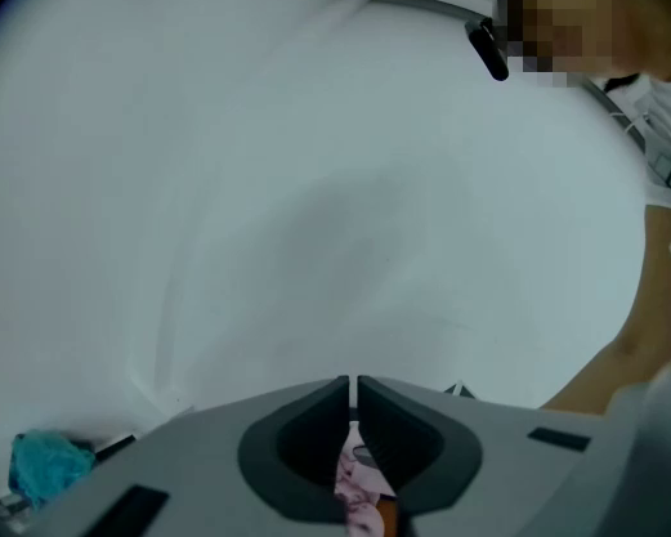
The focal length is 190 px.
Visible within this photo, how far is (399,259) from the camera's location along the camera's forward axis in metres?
0.45

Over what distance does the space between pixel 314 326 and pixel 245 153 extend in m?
0.53

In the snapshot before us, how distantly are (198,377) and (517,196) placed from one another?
1113 mm

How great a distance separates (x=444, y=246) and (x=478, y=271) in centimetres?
11.1

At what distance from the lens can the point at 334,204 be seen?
0.48 m

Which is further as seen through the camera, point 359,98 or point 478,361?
point 359,98

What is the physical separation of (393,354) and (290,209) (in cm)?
44.6

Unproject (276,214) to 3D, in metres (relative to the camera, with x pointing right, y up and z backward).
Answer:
(-0.154, 0.141, -0.490)

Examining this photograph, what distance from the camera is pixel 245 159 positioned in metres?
0.51

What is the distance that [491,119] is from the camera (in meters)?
0.45

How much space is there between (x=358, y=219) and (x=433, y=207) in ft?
0.64

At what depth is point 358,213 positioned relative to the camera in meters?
0.47

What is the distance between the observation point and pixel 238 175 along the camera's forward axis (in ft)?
1.67

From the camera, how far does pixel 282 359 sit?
46.6 cm

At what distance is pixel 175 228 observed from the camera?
1.669ft

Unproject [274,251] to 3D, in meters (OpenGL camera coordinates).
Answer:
(-0.153, 0.043, -0.483)

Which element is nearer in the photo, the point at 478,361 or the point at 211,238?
the point at 478,361

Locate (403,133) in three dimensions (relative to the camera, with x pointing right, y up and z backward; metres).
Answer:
(0.188, 0.389, -0.476)

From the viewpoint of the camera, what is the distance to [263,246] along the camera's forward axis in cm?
48.7

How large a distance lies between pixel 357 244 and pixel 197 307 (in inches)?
18.99
